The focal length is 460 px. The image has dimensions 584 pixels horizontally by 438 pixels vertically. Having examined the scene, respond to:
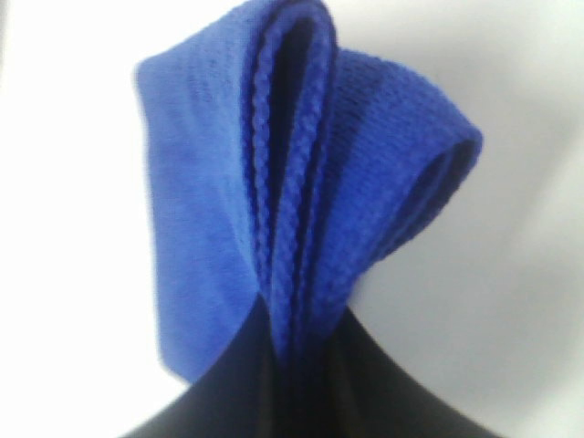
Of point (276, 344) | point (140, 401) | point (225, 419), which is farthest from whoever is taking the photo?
point (140, 401)

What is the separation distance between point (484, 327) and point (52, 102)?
279mm

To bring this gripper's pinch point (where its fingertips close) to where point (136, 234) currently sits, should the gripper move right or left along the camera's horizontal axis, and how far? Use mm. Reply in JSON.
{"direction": "left", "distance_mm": 91}

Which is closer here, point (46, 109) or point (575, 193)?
point (575, 193)

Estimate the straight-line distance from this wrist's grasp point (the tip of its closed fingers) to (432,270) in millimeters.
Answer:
86

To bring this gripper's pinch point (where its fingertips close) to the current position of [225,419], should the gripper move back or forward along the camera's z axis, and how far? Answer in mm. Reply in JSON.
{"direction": "back", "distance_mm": 56}

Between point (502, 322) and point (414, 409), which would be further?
point (502, 322)

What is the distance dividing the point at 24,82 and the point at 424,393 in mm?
326

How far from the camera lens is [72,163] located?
29.1 cm

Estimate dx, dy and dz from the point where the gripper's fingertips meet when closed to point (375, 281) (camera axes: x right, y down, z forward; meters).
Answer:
(0.035, 0.002, 0.075)

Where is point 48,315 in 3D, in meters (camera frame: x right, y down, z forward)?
(-0.166, 0.076, 0.314)

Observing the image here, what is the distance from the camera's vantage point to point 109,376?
0.290 meters

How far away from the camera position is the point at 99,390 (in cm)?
29.5

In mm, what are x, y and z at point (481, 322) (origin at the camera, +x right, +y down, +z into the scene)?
(73, 46, 178)

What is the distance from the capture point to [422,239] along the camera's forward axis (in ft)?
0.606

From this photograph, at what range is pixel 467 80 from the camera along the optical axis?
0.555 feet

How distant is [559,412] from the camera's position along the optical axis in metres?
0.168

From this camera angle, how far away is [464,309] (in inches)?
7.11

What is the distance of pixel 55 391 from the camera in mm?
316

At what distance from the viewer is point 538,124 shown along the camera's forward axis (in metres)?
0.161

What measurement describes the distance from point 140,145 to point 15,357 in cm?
20.2

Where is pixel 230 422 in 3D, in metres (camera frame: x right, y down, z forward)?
(-0.009, 0.030, 0.064)

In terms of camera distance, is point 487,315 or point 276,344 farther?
point 487,315

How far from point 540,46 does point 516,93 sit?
0.65 inches

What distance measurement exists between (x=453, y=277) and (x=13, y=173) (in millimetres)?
298

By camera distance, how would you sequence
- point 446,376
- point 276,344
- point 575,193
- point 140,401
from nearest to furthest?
1. point 276,344
2. point 575,193
3. point 446,376
4. point 140,401
